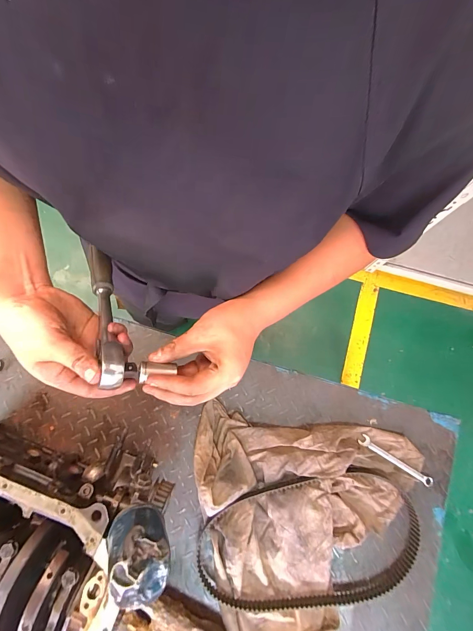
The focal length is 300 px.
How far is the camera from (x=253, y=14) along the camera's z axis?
15.3 centimetres

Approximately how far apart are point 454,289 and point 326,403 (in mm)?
1254

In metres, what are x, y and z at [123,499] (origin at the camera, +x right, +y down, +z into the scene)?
(-0.170, 0.277, 0.464)

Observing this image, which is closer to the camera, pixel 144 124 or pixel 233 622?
pixel 144 124

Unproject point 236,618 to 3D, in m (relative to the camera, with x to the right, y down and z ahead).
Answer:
(0.001, 0.620, 0.632)

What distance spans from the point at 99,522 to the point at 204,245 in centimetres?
41.8

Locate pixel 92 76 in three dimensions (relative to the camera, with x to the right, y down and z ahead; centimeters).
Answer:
(-8.6, -14.3, 18.1)

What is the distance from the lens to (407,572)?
0.643m

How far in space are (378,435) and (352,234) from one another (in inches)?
21.20

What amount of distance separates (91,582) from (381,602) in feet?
1.960

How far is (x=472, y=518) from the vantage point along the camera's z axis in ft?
4.516

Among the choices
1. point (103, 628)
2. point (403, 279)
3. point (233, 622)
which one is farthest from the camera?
point (403, 279)

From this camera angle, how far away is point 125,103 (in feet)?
0.637

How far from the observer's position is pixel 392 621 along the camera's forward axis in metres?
0.641

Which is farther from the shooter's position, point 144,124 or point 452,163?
point 452,163

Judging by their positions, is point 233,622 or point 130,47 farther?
point 233,622

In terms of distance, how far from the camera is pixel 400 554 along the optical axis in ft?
2.147

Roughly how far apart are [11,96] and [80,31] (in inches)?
2.52

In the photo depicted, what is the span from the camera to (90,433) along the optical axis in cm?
71.7

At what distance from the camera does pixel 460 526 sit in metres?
1.355

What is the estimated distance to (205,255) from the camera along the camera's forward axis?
30.9cm

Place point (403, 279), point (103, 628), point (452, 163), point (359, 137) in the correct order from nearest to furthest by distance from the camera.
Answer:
point (359, 137), point (452, 163), point (103, 628), point (403, 279)

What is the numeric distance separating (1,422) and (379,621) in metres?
0.935
